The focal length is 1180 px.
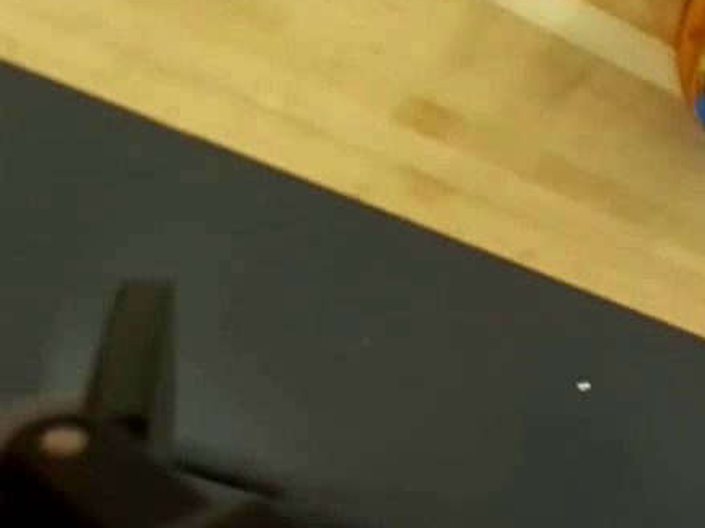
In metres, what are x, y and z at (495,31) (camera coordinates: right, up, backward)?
(0.078, 0.129, -0.650)

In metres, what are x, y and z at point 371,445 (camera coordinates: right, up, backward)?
(0.047, -0.474, -3.132)

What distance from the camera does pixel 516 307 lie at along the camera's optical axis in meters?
2.684

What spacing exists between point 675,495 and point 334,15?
9.978 feet

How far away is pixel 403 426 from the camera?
306.9 cm

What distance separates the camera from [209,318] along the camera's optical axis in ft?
8.675

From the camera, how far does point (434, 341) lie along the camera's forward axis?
2778mm

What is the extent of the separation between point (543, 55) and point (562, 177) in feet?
0.356

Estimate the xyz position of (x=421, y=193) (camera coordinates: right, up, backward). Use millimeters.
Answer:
(43, 46, -754)

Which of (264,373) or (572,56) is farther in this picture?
(264,373)

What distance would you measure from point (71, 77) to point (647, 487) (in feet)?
9.800

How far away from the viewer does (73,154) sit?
2.182 metres

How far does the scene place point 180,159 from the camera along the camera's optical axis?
2207 millimetres

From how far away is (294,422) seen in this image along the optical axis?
3023mm

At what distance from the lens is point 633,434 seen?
315.6 cm

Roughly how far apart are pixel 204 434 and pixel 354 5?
251.1 cm

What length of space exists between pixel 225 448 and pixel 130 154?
45.01 inches

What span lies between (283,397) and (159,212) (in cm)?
75.9

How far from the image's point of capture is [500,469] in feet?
10.742
